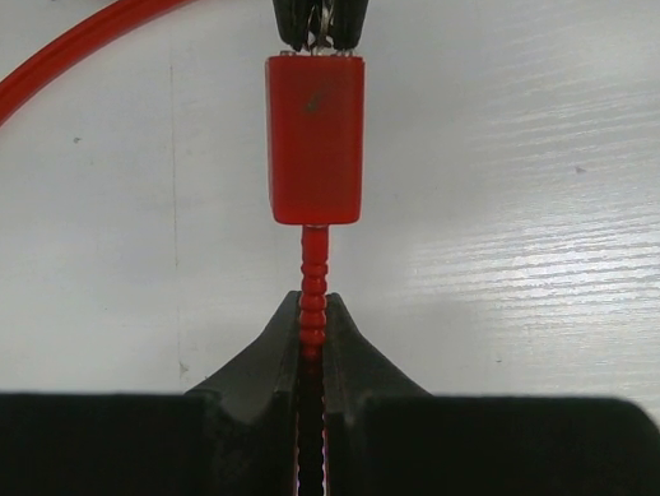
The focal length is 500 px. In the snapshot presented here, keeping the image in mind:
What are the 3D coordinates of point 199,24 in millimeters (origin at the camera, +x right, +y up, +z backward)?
(-64, 109, -239)

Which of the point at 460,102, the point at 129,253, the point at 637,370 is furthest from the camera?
the point at 129,253

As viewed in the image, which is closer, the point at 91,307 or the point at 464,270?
the point at 464,270

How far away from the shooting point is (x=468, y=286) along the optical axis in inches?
7.53

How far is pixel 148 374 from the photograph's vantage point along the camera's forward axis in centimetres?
21.9

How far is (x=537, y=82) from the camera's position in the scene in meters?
0.195

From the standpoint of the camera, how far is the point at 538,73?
0.196 metres

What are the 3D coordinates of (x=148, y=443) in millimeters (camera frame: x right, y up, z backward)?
(-12, -13, -32)

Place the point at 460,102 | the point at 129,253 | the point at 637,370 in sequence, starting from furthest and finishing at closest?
the point at 129,253
the point at 460,102
the point at 637,370

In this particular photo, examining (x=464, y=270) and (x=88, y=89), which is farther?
(x=88, y=89)

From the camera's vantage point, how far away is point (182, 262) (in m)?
0.223

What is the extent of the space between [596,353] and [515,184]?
2.69 inches

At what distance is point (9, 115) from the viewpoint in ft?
0.853

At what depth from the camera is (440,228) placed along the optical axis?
0.197 meters

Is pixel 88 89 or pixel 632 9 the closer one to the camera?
pixel 632 9

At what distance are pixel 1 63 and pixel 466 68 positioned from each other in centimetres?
24.9

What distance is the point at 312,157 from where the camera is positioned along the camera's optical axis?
0.294 feet

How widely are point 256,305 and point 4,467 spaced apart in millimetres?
181

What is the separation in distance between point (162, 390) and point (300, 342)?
0.137m

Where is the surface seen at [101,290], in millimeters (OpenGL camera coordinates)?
(-108, -20, -231)

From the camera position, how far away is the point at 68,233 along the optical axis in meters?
0.241

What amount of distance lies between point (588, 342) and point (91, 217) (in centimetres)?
22.3
